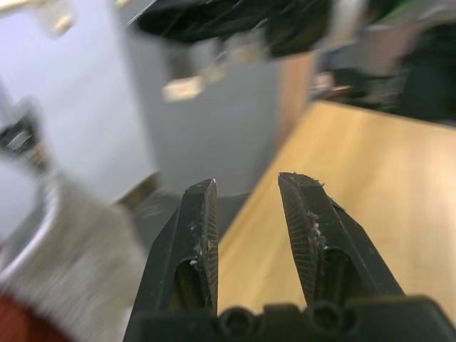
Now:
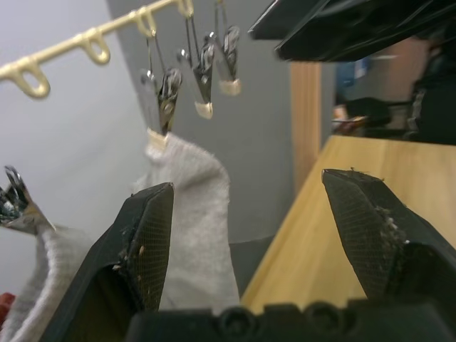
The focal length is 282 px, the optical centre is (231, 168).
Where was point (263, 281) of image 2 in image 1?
[238, 230]
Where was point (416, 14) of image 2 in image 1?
moved
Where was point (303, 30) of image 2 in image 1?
moved
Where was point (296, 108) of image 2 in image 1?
[282, 72]
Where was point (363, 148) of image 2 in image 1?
[340, 117]
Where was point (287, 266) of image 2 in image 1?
[261, 219]
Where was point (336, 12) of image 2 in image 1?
moved
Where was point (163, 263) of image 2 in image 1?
on the gripper
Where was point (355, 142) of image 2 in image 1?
[333, 110]
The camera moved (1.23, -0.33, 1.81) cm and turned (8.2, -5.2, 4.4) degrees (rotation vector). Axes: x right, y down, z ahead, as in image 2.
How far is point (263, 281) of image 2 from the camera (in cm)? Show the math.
In image 1: (238, 230)
Lens distortion: small
Corrected for the turn = (238, 230) rotated by (-8.2, 5.2, -4.4) degrees = (271, 273)
Parallax in x = 271 - 263 = 8 px, too small to triangulate
Estimated depth ≈ 31.3 cm
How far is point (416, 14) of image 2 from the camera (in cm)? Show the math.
In image 1: it moved, so can't triangulate
Estimated depth ≈ 9.0 cm
